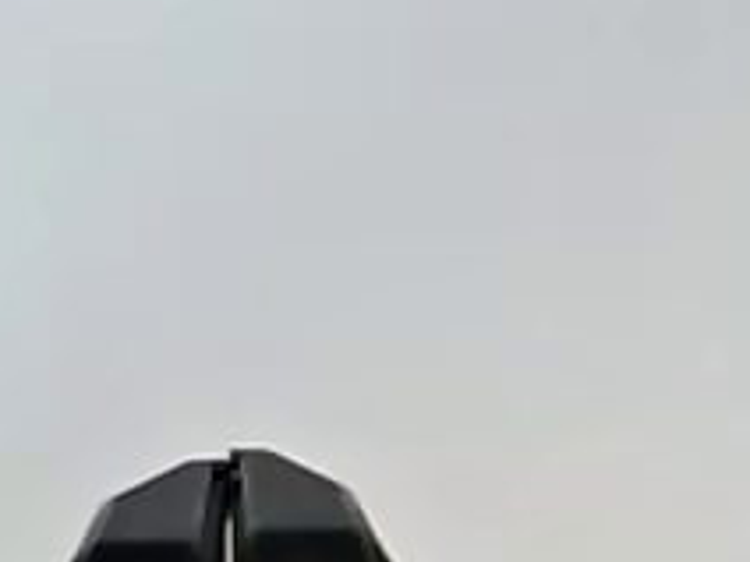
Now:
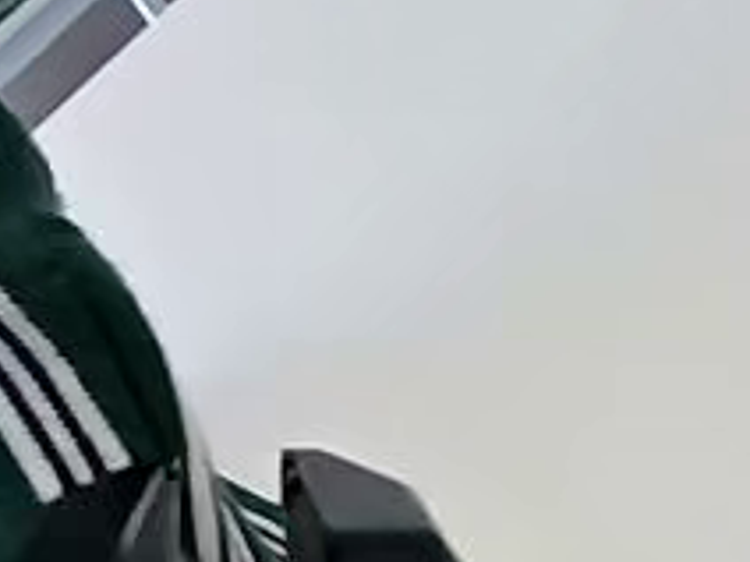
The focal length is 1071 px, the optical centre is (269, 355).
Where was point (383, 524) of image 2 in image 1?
on the gripper
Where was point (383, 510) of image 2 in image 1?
on the gripper
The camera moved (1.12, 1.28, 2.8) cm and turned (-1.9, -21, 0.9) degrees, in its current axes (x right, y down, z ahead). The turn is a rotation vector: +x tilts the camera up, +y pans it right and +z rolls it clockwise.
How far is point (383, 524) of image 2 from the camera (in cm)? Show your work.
In image 1: it moves with the camera, so can't triangulate
Estimated depth ≈ 8.2 cm
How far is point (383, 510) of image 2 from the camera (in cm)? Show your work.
In image 1: it moves with the camera, so can't triangulate
Estimated depth ≈ 8.7 cm
